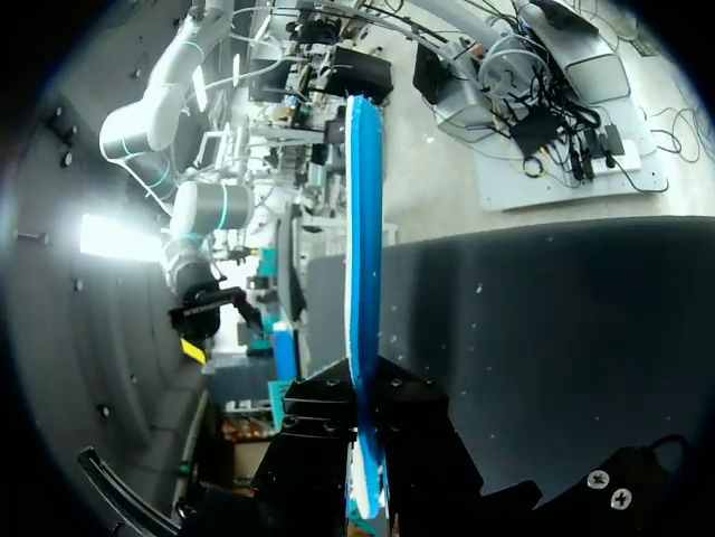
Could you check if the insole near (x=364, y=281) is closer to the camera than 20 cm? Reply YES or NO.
YES

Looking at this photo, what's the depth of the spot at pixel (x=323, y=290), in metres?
Maybe 0.582 m.

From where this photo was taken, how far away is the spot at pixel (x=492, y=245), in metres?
About 0.152 m from the camera.

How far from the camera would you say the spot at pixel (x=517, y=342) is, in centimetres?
The camera is 12.9 cm from the spot at pixel (x=517, y=342).

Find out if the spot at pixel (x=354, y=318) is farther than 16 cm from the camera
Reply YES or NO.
NO

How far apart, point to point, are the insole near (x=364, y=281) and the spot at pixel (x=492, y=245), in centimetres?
12.3 cm or so.

